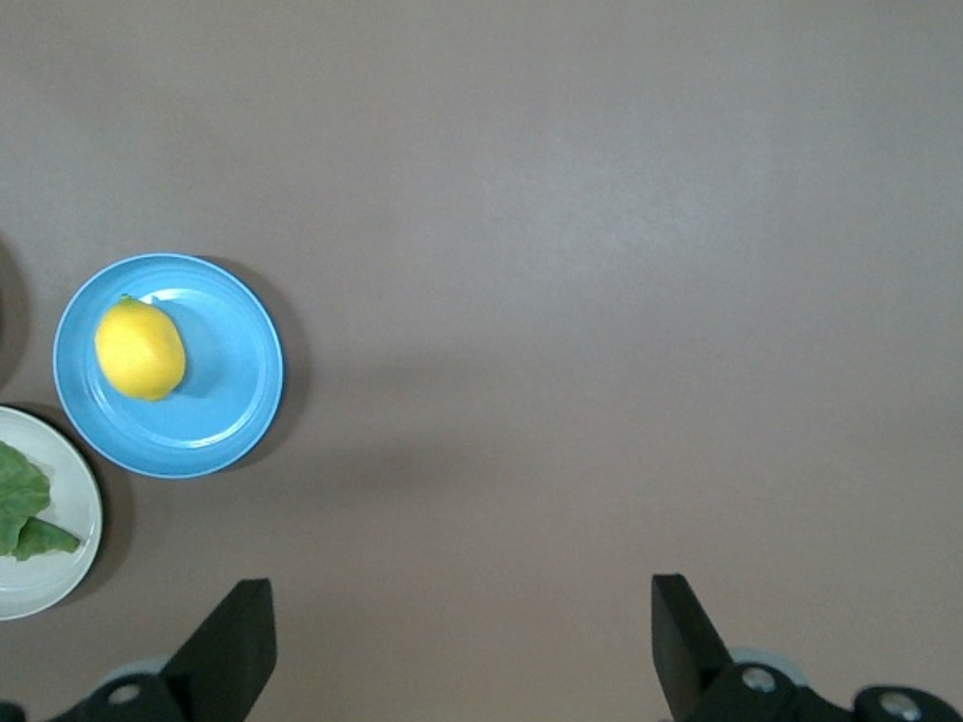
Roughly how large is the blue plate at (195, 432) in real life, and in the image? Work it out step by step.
Actual size ≈ 19.7 cm
Opposite edges: (53, 365), (283, 365)
Size in the image = 283 - 53 = 230 px
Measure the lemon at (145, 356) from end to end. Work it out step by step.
Actual size ≈ 7.7 cm
Opposite edges: (104, 315), (175, 386)
Size in the image = √((175 - 104)² + (386 - 315)²) = 100 px
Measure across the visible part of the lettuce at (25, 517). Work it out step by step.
Actual size ≈ 9.1 cm
Opposite edges: (25, 457), (25, 558)
Size in the image = 558 - 457 = 101 px
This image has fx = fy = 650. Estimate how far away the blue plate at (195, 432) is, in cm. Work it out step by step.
Distance = focal length × actual size / size in the image = 650 × 19.7 / 230 = 55.7 cm
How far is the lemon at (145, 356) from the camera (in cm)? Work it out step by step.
Distance = focal length × actual size / size in the image = 650 × 7.7 / 100 = 50.0 cm
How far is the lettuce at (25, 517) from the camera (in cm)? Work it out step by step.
Distance = focal length × actual size / size in the image = 650 × 9.1 / 101 = 58.6 cm
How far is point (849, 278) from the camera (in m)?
0.579
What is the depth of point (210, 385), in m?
0.570
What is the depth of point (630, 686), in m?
0.616
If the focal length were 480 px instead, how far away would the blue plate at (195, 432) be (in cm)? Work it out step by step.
Distance = focal length × actual size / size in the image = 480 × 19.7 / 230 = 41.1 cm
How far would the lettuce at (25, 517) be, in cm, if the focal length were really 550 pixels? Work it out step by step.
Distance = focal length × actual size / size in the image = 550 × 9.1 / 101 = 49.6 cm
